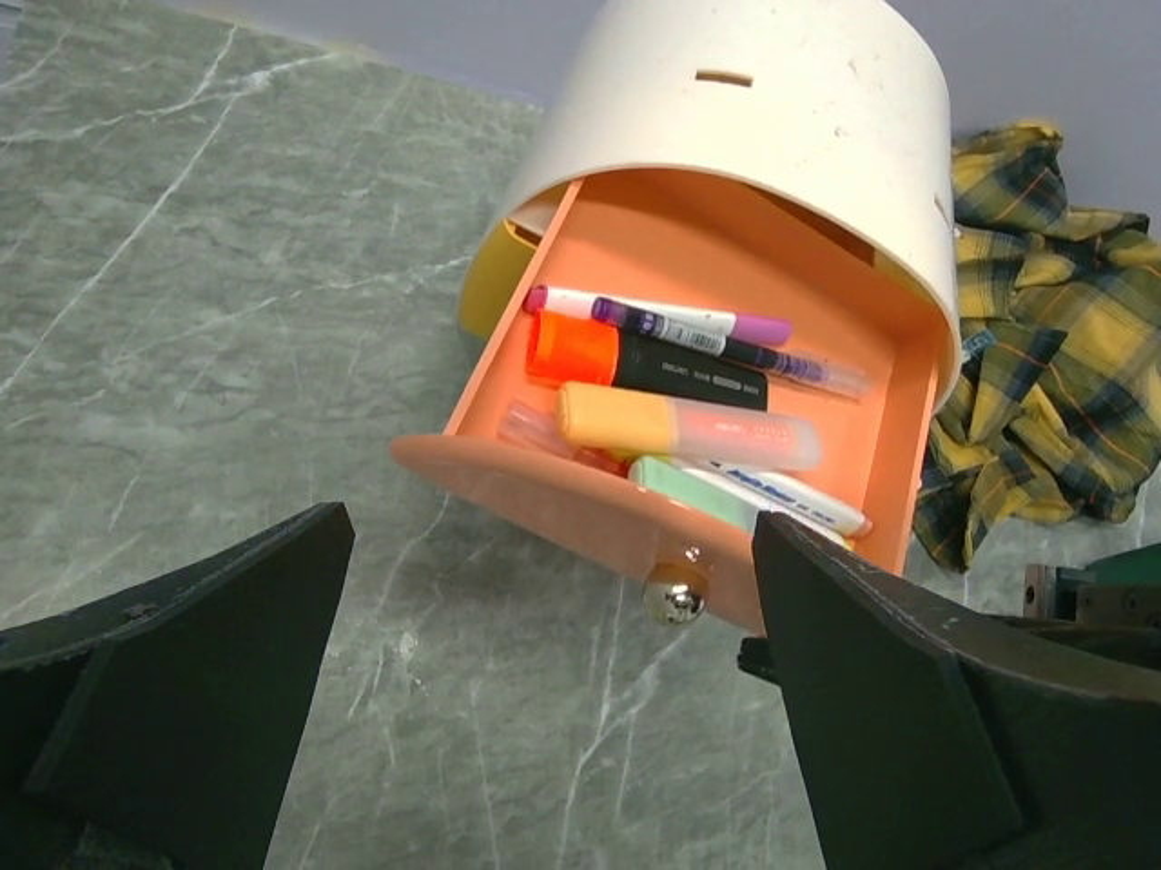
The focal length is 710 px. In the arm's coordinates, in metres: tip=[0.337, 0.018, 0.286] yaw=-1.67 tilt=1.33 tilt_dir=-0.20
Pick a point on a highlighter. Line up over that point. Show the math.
Highlighter: at (610, 417)
Where the gripper would land: (373, 666)
Gap right in the picture ≈ 0.047 m
Gap up in the picture ≈ 0.066 m
Picture right, in the arm's axes = (cos(yaw), sin(yaw)) = (cos(-1.67), sin(-1.67)) = (-0.099, -0.995)
Picture up, in the arm's axes = (-sin(yaw), cos(yaw)) = (0.995, -0.099)
Move = gap right × picture right + gap up × picture up = 0.047 × (-0.099, -0.995) + 0.066 × (0.995, -0.099) = (0.061, -0.053) m
New position = tip + move = (0.337, 0.018) + (0.061, -0.053) = (0.398, -0.035) m
Distance to move = √(0.061² + (-0.053)²) = 0.081 m
Lined up before the move (within 0.02 m)? 0.081 ≥ 0.02, so no
